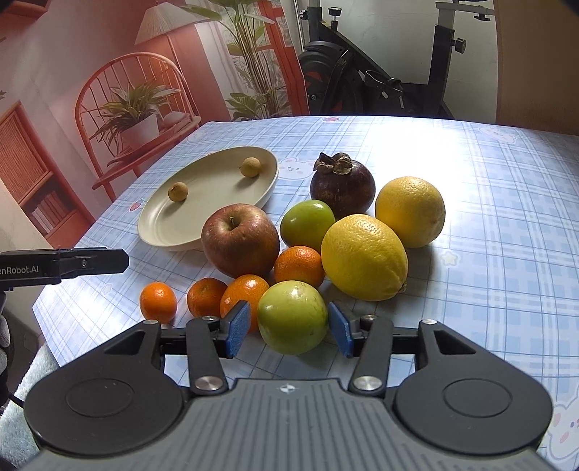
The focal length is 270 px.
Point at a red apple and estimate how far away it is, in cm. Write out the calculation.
Position in the image: (240, 239)
Edges: (201, 243), (278, 237)
Apparent span = sqrt((278 - 201)^2 + (243 - 237)^2) = 77 px
Actual span: about 6.2 cm
Distance from the camera = focal length * actual span / apparent span = 270 * 6.2 / 77 = 21.7 cm
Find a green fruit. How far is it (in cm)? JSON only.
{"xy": [292, 311], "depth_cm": 13.4}
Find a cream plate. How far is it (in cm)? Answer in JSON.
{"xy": [172, 226], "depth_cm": 32.7}
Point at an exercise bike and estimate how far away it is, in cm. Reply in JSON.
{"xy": [344, 82], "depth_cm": 100.1}
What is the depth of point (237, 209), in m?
0.216
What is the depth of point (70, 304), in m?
0.286
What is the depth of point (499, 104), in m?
0.372
